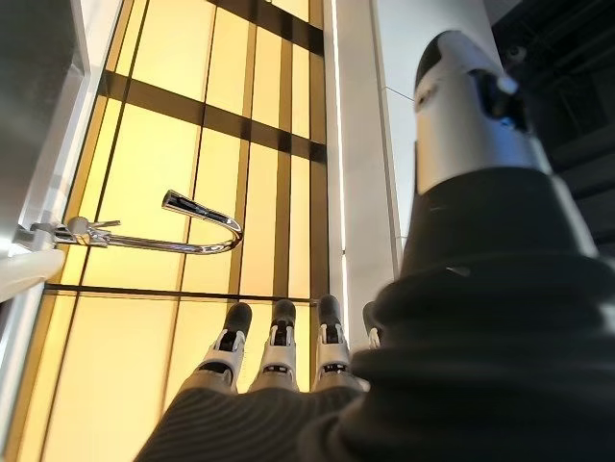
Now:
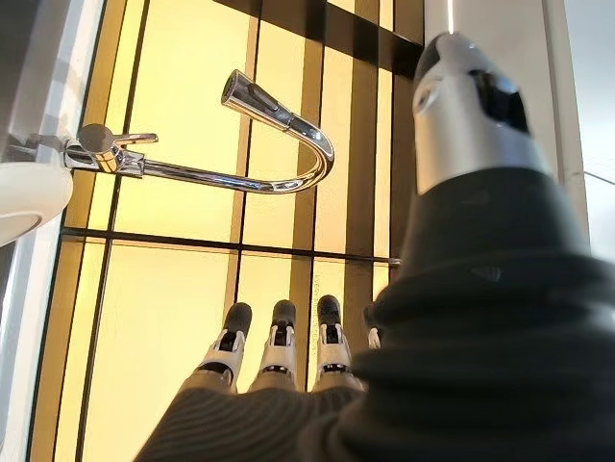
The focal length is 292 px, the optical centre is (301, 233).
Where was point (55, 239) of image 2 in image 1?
[40, 293]
